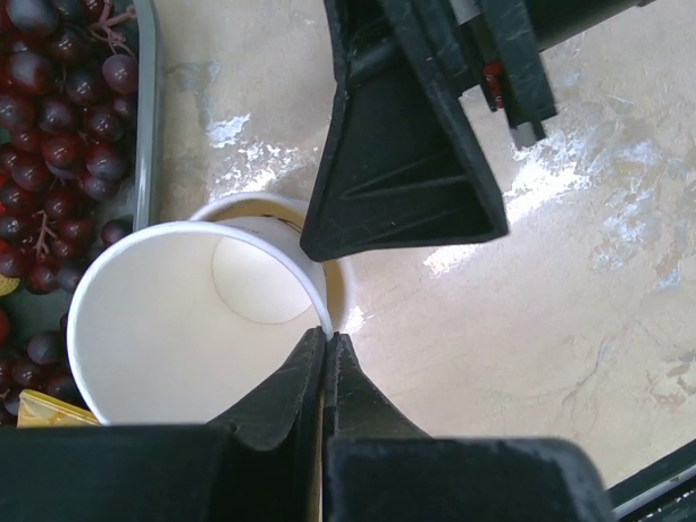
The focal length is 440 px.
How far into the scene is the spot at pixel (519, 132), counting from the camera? about 5.6 in
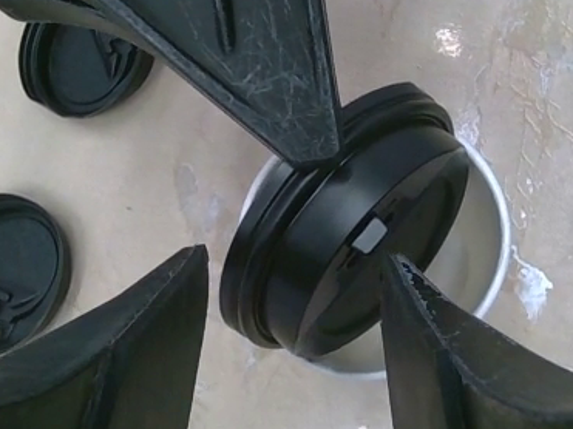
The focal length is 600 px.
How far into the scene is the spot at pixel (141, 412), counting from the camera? about 3.8 in
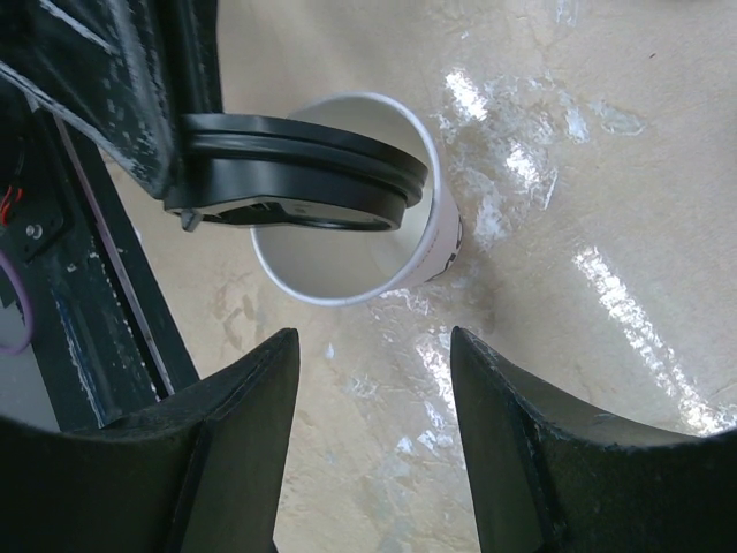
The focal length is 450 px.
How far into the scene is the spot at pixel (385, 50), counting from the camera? about 11.8 in
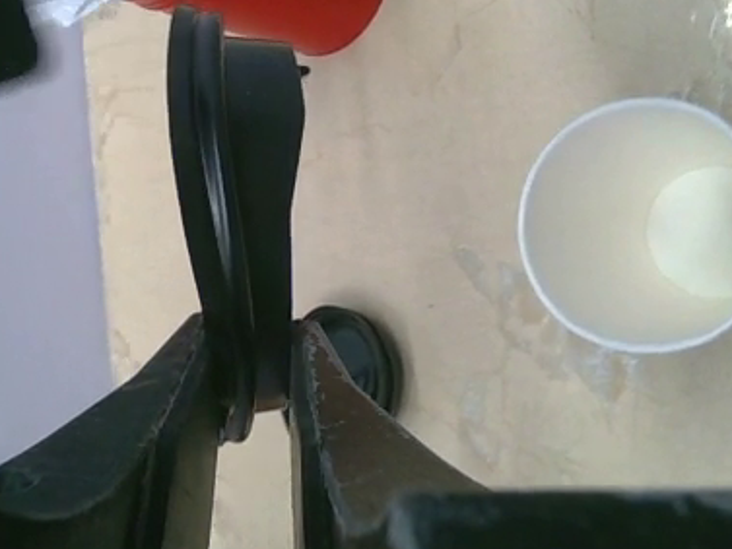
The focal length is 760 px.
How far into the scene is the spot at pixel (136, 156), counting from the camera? about 25.0 in
